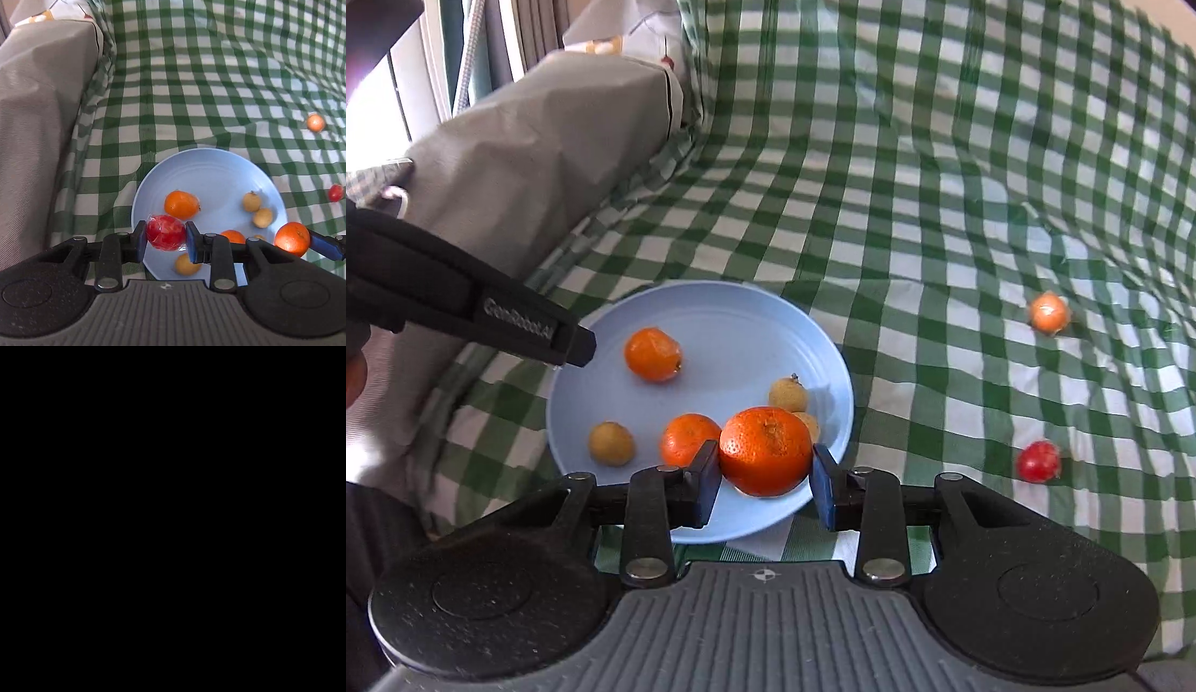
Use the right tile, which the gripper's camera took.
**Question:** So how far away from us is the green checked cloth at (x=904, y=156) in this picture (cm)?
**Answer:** 48.1 centimetres

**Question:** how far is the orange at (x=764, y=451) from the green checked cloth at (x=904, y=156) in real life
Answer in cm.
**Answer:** 49.4 centimetres

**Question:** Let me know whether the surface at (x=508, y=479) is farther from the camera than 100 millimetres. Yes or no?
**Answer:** Yes

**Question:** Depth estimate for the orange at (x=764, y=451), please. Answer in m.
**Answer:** 0.125 metres

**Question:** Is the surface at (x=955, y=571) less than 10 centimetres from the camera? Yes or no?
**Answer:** Yes

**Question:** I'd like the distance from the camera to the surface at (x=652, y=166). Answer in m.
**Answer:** 0.459 metres

